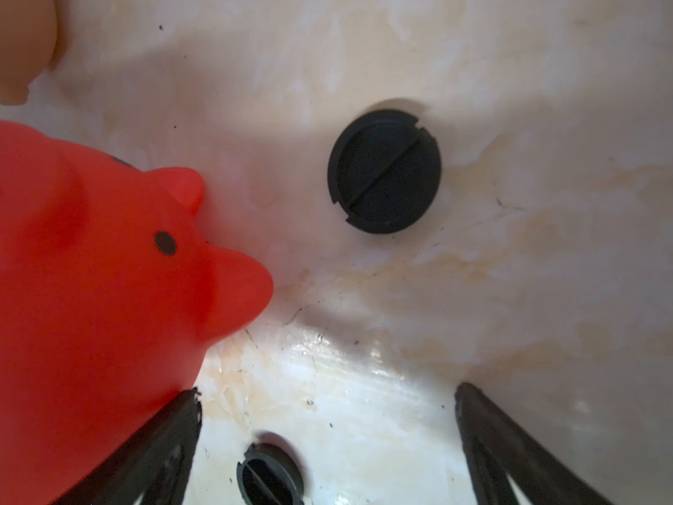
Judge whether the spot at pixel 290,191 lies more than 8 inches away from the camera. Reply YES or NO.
NO
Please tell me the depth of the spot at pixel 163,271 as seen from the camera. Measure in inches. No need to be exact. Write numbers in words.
Three inches
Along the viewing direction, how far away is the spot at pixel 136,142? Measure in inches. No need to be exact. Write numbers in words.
Six inches
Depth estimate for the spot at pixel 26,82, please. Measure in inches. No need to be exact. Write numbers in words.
Six inches
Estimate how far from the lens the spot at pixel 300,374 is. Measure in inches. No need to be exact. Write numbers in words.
Five inches
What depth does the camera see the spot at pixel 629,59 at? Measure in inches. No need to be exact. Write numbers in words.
Three inches
